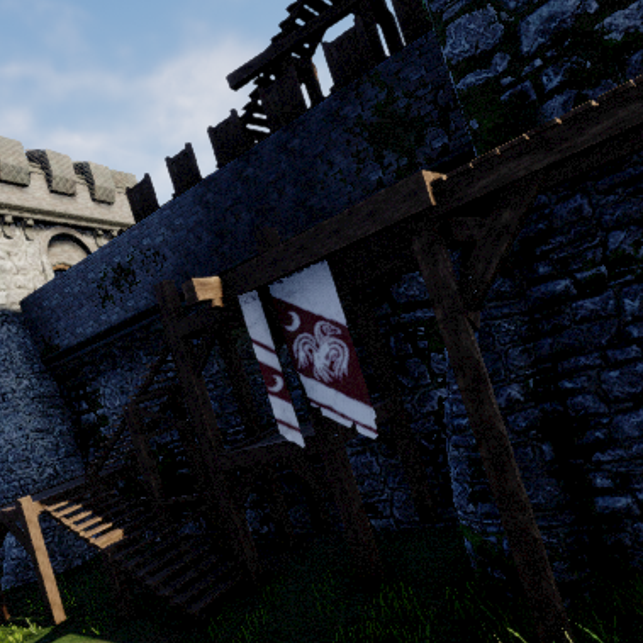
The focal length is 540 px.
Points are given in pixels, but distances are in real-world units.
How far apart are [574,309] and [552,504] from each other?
277 cm

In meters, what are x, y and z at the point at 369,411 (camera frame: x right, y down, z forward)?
(0.66, 1.33, 7.95)

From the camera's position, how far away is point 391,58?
12.0 m

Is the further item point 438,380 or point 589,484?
point 438,380

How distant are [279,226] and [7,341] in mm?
12011

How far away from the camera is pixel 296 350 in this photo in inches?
332

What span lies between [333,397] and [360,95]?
7.45 meters

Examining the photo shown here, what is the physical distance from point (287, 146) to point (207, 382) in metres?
7.23

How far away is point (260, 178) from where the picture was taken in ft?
45.8

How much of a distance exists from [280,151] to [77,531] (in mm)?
10432

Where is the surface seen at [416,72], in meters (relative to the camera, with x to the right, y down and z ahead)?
(1.89, -5.11, 11.75)

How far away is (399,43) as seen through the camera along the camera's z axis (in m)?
14.9

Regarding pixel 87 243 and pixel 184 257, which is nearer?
pixel 184 257

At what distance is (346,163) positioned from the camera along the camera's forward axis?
41.8 feet

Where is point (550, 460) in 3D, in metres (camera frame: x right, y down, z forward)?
(3.21, 1.99, 7.91)

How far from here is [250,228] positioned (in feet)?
46.9

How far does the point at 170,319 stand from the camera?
11812 mm

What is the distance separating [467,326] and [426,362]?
20.3ft

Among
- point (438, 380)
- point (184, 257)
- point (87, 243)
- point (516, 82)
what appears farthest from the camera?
point (87, 243)

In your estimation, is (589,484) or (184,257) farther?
(184,257)

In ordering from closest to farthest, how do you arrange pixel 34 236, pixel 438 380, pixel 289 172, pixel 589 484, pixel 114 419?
pixel 589 484
pixel 438 380
pixel 289 172
pixel 114 419
pixel 34 236

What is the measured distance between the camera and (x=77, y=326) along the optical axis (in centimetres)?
1853

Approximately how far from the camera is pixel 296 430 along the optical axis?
8.44m
